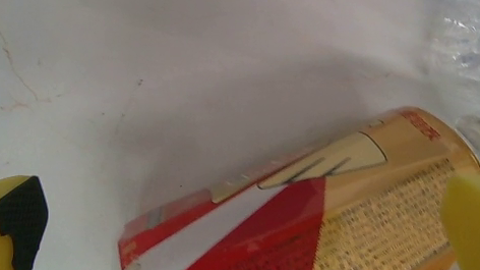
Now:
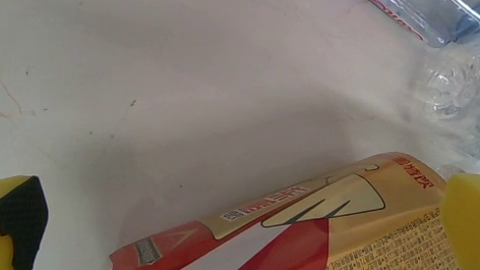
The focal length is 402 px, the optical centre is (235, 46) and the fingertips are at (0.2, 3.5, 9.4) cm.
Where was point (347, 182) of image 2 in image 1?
[349, 140]
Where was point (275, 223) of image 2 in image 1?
[271, 184]
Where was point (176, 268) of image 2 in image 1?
[173, 231]
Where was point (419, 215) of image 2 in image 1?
[423, 167]
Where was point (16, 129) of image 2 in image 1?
[35, 116]
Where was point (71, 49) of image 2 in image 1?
[77, 36]
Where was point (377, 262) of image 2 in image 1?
[377, 216]
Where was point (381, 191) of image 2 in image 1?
[384, 146]
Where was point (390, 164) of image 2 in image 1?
[396, 118]
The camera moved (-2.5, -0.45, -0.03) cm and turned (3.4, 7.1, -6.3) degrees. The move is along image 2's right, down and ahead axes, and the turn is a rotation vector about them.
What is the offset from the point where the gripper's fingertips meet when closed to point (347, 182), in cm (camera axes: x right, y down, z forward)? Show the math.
Same point in image 1: (349, 140)
Lens distortion: small
Without the rotation = (349, 140) rotated by (-3.4, -7.1, 6.3) degrees = (286, 172)
Parallax in x = 286 − 347 = -61 px
Pixels from centre = 286 − 235 = 51 px
Depth = (focal length × move right − pixels from centre × move ahead) ÷ parallax = (402 × (-2.5) − 51 × (-0.03)) ÷ (-61) = (-1005 − (-1.53)) ÷ (-61) = -1003.47 ÷ (-61) = 16.5 cm
Right of the camera = (x − centre x) × depth ÷ focal length = (347 − 235) × 16.5 ÷ 402 = 4.6 cm
Down from the camera = (y − centre y) × depth ÷ focal length = (182 − 46) × 16.5 ÷ 402 = 5.6 cm
Offset = (right, down, depth) − fingertips = (4.6, 5.6, 16.5) − (0.2, 3.5, 9.4) = (4.4, 2.1, 7.1) cm
Between the fingers? no
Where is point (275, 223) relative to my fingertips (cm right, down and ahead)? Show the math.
Same point in image 1: (271, 184)
Lens distortion: small
Without the rotation = (271, 184) rotated by (-3.4, -7.1, 6.3) degrees = (204, 212)
Parallax in x = 204 − 275 = -71 px
Pixels from centre = 204 − 235 = -31 px
Depth = (focal length × move right − pixels from centre × move ahead) ÷ parallax = (402 × (-2.5) − (-31) × (-0.03)) ÷ (-71) = (-1005 − 0.93) ÷ (-71) = -1005.93 ÷ (-71) = 14.2 cm
Right of the camera = (x − centre x) × depth ÷ focal length = (275 − 235) × 14.2 ÷ 402 = 1.4 cm
Down from the camera = (y − centre y) × depth ÷ focal length = (223 − 46) × 14.2 ÷ 402 = 6.3 cm
Offset = (right, down, depth) − fingertips = (1.4, 6.3, 14.2) − (0.2, 3.5, 9.4) = (1.2, 2.8, 4.8) cm
Between the fingers? no
